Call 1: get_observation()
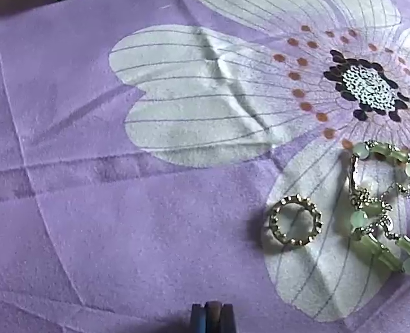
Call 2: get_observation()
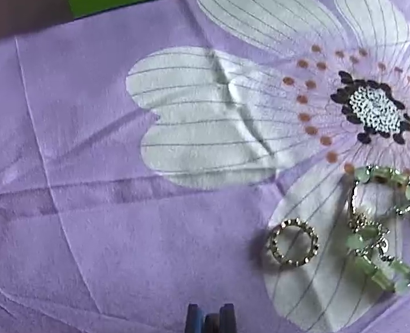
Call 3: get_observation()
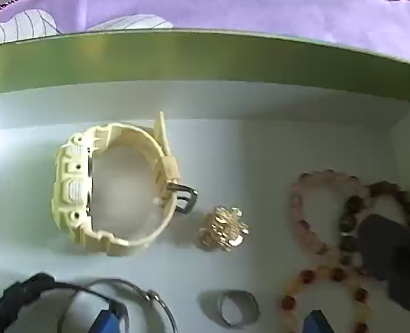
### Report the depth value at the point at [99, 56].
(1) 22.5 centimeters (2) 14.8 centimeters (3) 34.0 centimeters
(2)

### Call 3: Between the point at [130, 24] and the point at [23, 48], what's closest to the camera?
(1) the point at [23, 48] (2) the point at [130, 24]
(1)

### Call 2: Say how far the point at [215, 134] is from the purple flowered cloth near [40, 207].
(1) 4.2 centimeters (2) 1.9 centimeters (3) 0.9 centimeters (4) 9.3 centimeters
(4)

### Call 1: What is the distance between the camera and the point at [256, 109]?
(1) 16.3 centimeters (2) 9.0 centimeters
(1)

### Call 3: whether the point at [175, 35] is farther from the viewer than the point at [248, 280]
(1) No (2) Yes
(1)

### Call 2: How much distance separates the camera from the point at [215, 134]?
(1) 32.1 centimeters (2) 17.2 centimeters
(2)

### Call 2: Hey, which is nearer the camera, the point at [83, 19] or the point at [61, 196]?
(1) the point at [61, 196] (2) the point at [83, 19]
(1)

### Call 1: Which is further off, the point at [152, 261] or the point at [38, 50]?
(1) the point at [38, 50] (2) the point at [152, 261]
(1)

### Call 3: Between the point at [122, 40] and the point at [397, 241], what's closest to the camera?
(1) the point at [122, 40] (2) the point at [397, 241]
(2)

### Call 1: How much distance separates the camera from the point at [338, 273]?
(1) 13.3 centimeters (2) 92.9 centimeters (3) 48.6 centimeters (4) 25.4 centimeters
(1)

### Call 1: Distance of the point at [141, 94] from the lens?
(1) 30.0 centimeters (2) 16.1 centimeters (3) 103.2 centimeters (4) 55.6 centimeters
(2)

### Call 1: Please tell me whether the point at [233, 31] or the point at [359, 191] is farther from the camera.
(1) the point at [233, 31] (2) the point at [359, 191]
(1)

